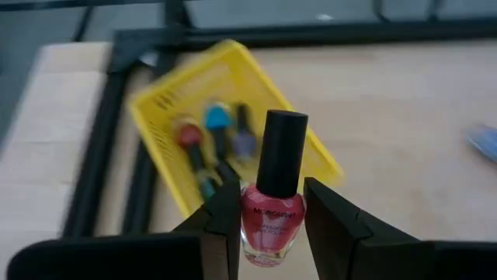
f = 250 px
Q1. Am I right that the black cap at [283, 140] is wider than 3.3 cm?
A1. No

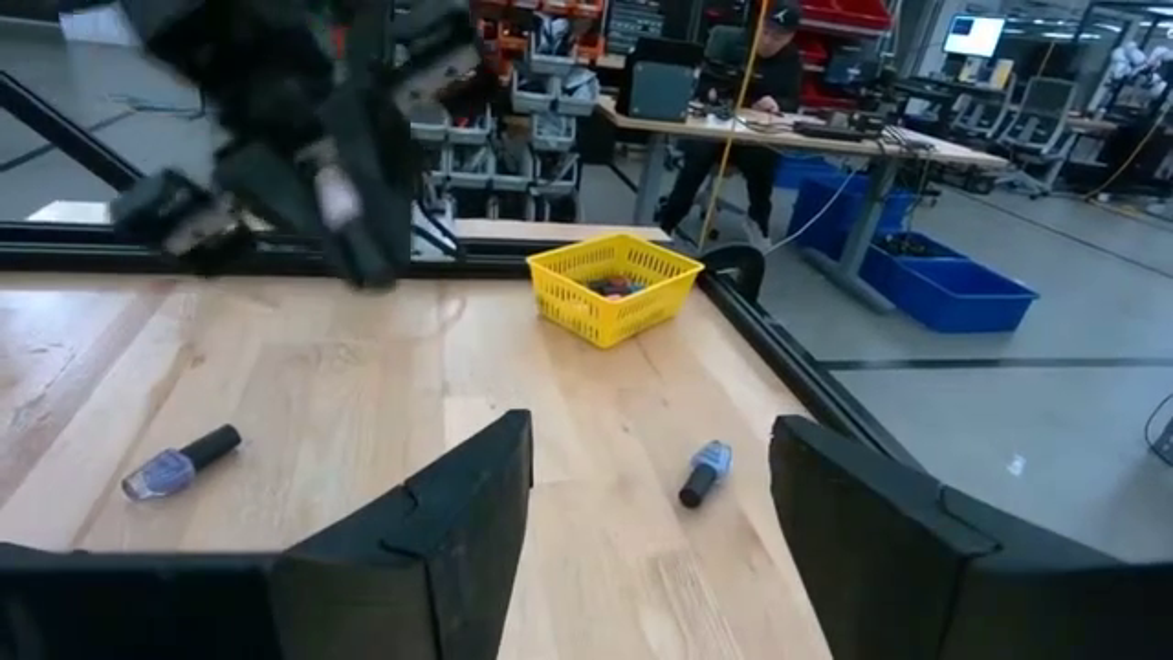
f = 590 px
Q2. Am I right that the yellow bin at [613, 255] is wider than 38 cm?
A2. No

